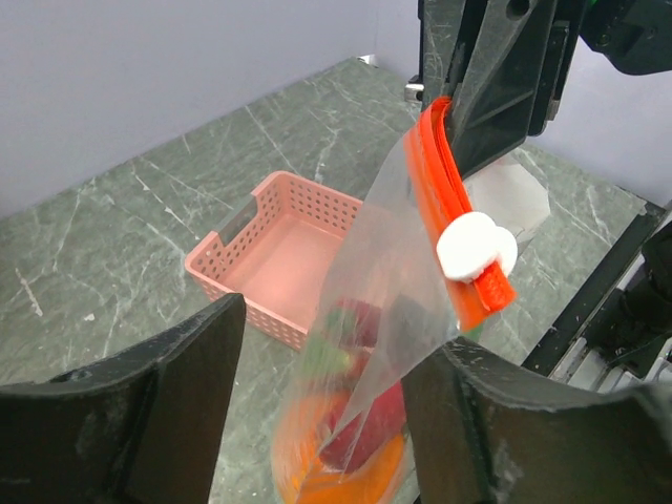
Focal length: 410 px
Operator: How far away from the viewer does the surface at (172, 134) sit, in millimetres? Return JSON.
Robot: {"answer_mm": 779}
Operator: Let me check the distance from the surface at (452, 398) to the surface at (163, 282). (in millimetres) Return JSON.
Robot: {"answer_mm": 560}
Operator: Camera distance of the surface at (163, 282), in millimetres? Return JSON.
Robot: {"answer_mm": 573}
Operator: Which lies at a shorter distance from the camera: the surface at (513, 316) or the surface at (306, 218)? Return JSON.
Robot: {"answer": "surface at (513, 316)"}
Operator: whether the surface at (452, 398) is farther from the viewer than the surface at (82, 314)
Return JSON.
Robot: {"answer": false}
